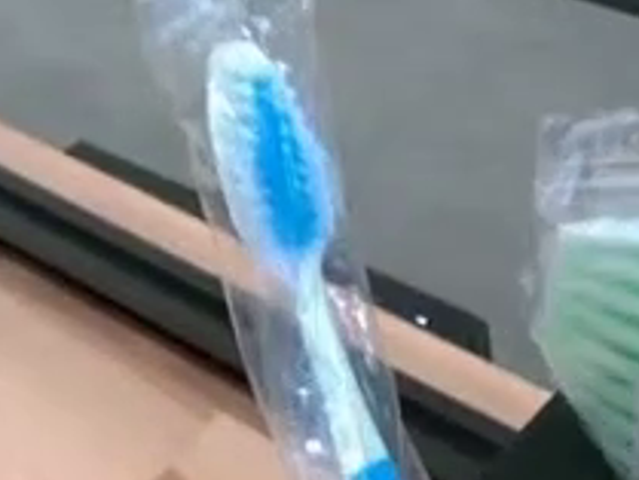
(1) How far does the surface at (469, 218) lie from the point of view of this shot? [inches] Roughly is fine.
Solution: 59 inches
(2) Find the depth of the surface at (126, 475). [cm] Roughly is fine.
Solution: 29 centimeters
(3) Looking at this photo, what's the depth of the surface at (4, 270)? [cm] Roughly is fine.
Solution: 36 centimeters
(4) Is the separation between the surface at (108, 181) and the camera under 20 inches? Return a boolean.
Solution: true
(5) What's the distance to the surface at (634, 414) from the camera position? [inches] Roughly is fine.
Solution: 3 inches
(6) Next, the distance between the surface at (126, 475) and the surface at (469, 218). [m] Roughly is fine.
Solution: 1.25 meters
